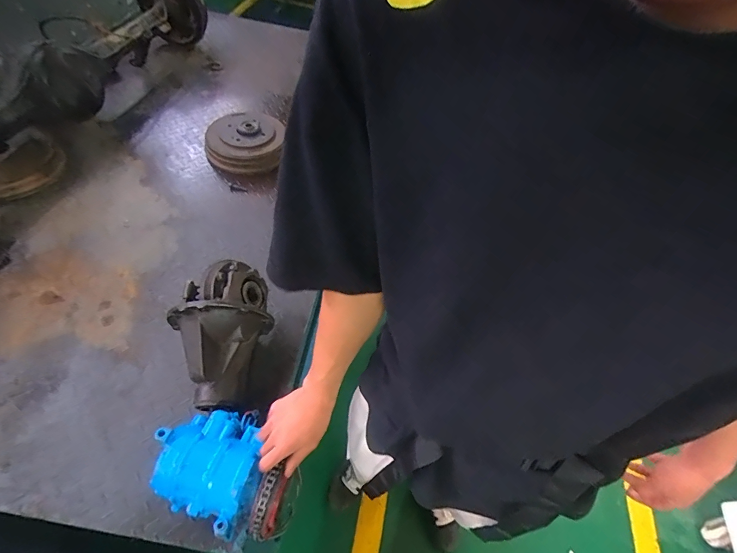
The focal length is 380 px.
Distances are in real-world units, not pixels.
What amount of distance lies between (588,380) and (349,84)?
0.260m

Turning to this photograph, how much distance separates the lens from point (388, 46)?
199 millimetres

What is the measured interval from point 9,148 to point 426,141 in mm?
1305

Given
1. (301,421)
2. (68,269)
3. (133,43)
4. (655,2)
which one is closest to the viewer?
(655,2)

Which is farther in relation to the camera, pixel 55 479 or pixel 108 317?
pixel 108 317

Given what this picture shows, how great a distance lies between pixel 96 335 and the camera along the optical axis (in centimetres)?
82.4

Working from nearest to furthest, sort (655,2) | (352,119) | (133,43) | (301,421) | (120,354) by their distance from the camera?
(655,2), (352,119), (301,421), (120,354), (133,43)

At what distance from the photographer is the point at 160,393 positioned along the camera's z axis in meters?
0.759

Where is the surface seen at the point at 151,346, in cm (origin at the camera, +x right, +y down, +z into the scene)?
(-47.3, 15.2, 81.8)

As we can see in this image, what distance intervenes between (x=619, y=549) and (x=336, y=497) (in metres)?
0.987

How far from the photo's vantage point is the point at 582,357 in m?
0.269

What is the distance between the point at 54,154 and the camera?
43.77 inches

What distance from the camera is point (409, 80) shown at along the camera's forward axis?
8.11 inches

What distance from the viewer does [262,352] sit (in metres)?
0.823

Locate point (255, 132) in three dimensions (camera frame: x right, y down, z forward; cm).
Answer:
(-38.2, -48.7, 127.0)

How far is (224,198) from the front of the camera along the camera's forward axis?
3.880 ft

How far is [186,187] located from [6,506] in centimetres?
84.2

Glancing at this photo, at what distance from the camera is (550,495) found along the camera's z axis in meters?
0.423

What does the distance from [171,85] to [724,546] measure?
2.757m

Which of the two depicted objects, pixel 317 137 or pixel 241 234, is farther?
pixel 241 234

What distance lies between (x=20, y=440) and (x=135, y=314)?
0.294 meters

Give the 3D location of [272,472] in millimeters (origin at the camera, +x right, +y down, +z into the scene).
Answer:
(-145, 299, 572)

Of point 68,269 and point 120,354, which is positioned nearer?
point 120,354
